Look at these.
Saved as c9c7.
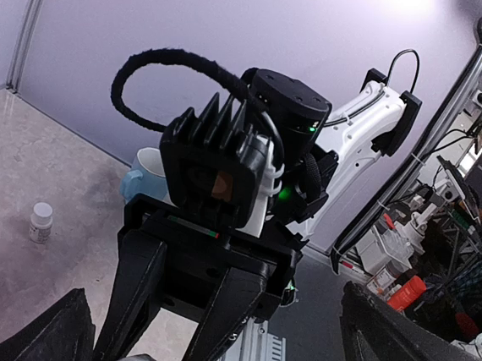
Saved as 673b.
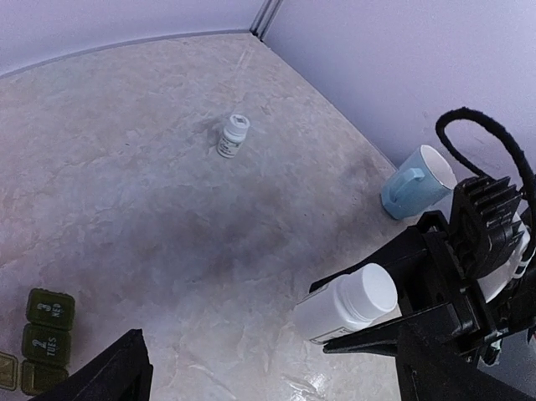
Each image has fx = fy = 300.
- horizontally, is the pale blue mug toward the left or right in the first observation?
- Left
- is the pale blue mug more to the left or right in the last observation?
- Right
